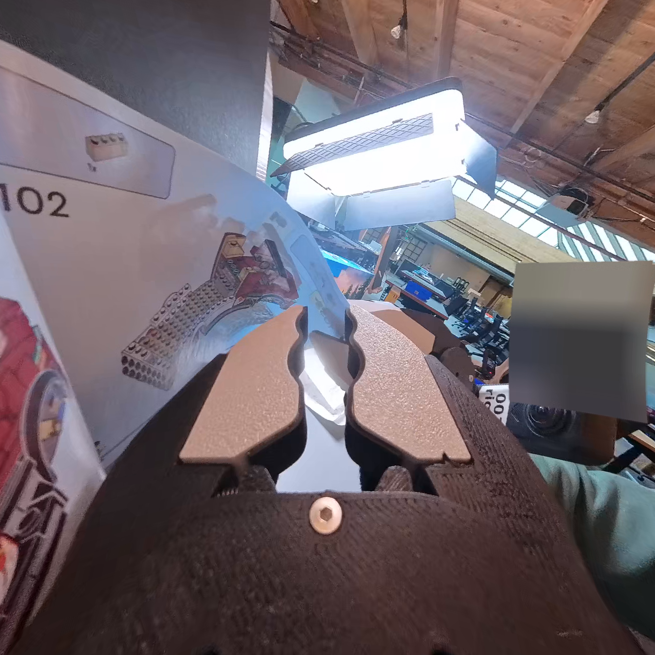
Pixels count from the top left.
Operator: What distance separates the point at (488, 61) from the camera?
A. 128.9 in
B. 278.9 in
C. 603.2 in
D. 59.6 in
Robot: A.
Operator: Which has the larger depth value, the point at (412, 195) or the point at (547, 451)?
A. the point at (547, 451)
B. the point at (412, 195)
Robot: B.
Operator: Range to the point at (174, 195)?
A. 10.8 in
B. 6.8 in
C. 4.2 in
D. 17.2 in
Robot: C.
